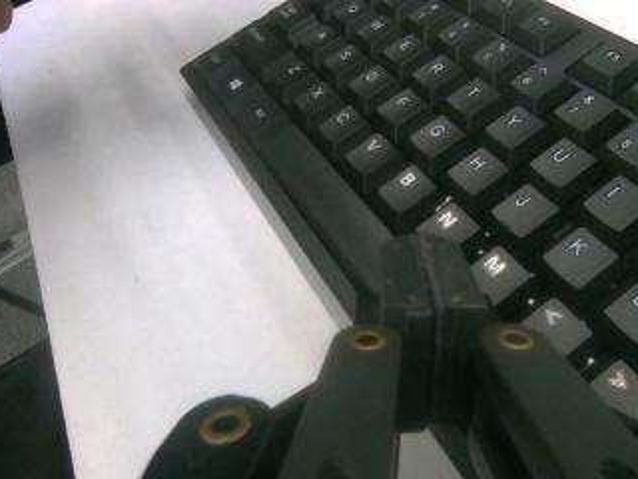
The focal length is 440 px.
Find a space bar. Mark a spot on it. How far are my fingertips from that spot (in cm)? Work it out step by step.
Where the fingertips would meet: at (412, 264), depth ≈ 11.2 cm
Space bar: at (351, 232), depth ≈ 12.8 cm
Forward = object depth - fingertip depth = 12.8 - 11.2 = 1.6 cm
Right of the fingertips ≈ -1.7 cm
Down from the fingertips ≈ -0.9 cm
Straight-line distance = sqrt(forward^2 + right^2 + down^2) = sqrt(1.6^2 + (-1.7)^2 + (-0.9)^2) = 2.5 cm
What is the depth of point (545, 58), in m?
0.148
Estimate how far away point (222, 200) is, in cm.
16.9
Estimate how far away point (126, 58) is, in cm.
23.5
